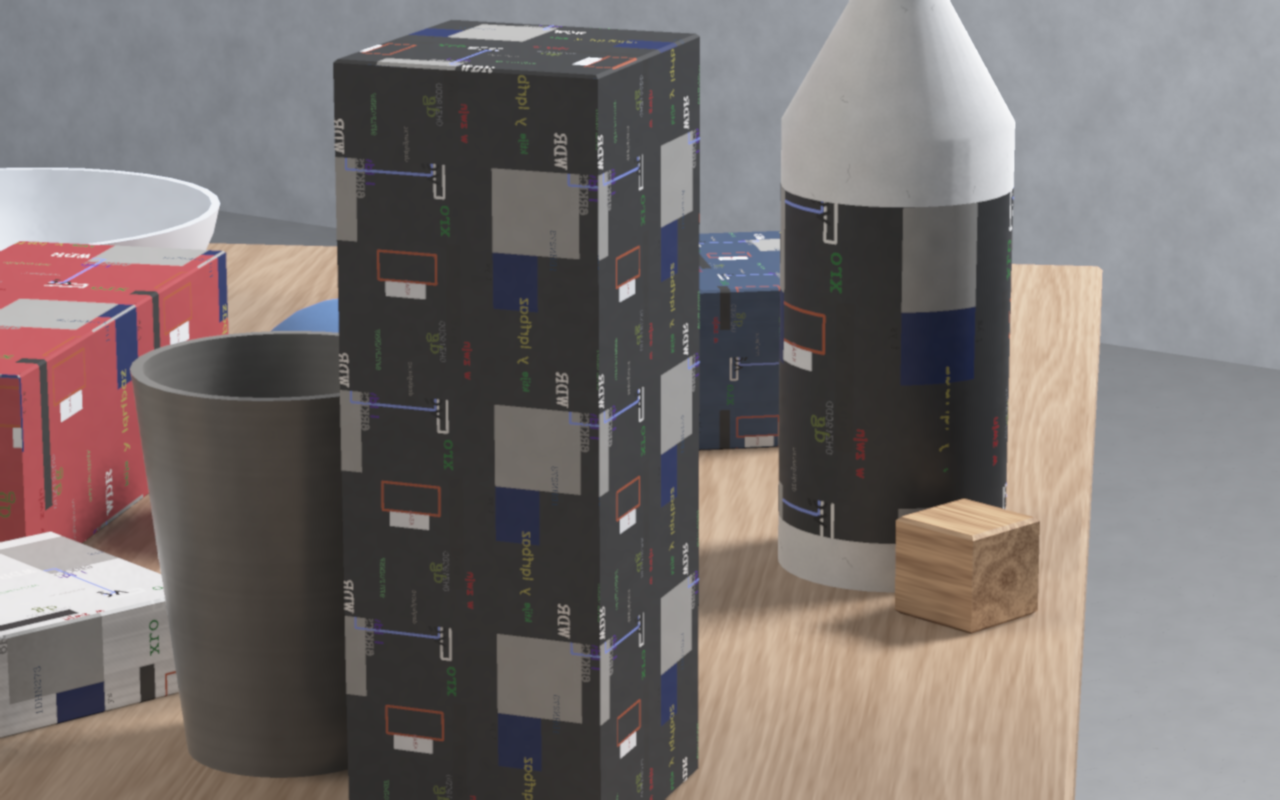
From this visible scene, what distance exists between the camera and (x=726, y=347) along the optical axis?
1.28m

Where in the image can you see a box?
[84,372]

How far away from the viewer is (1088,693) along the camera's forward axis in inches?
124.04

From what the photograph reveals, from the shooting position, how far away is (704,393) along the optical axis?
1281mm

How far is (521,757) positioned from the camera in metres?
0.92

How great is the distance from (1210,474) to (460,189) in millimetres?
2998

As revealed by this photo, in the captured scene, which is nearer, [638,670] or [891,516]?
[638,670]

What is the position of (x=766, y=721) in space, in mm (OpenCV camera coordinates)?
(34, 86, 1015)

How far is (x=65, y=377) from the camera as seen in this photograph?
1156mm

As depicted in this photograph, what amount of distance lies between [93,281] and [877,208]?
0.29m

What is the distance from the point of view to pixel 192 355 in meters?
1.00

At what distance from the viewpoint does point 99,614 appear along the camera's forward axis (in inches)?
39.95

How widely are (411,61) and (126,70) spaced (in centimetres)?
435.8

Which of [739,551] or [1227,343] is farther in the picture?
[1227,343]

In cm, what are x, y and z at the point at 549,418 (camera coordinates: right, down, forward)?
(-2.1, 0.4, 89.2)

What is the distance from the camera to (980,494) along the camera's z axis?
1.13 metres

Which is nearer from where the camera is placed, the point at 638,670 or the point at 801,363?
the point at 638,670

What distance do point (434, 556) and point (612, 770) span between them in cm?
6.8

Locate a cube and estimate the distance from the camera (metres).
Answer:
(967, 565), 1.083 metres
